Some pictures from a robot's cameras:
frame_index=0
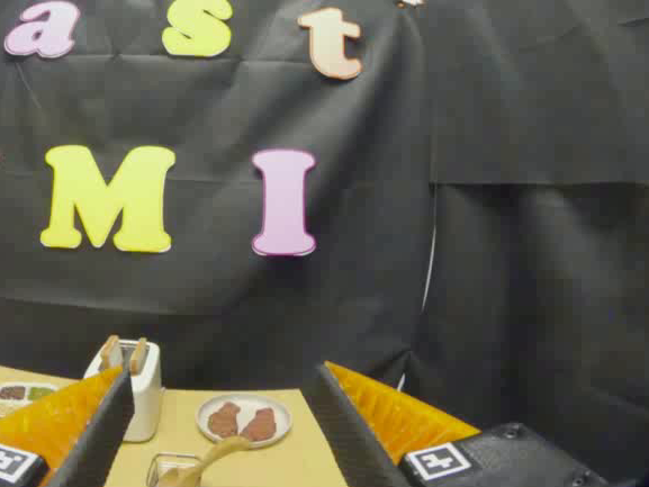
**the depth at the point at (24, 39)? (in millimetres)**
632 mm

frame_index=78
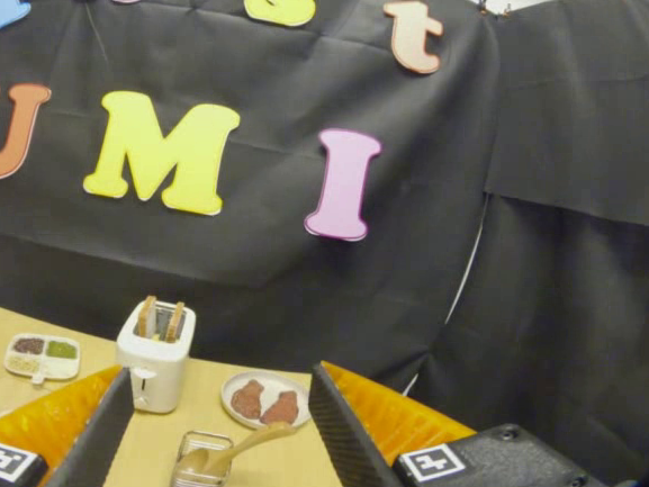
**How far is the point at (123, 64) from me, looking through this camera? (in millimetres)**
730 mm

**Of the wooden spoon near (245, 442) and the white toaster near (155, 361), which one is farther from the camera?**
The white toaster

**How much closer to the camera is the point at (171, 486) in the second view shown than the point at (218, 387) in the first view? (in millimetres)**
574 mm

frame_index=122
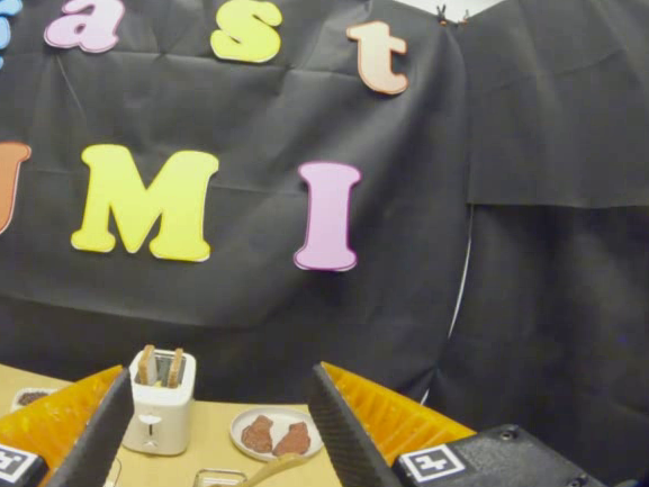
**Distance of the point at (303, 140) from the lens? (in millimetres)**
955 mm

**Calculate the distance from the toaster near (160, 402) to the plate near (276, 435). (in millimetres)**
290 mm

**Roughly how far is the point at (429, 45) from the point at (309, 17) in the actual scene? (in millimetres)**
431 mm

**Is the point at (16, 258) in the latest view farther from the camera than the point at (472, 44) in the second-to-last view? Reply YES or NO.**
NO

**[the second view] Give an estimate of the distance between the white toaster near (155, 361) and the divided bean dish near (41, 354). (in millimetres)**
310 mm

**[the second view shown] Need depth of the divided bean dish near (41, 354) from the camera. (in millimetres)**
552 mm

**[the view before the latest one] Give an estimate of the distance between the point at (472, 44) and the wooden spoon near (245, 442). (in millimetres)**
1344 mm

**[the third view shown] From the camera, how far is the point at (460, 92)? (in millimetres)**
1093 mm

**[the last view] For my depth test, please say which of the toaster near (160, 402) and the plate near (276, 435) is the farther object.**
The plate

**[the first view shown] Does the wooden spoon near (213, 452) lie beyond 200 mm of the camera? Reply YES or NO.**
YES

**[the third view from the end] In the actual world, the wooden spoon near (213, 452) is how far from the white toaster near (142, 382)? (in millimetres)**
245 mm

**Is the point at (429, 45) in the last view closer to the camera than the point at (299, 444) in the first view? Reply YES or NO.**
NO

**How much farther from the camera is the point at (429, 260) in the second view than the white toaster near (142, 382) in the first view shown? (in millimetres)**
503 mm

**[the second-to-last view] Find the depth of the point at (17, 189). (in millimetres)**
677 mm

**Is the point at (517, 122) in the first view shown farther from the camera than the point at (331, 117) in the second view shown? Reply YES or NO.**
NO

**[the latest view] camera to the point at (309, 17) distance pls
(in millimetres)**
952 mm

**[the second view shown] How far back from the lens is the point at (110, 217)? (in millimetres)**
802 mm

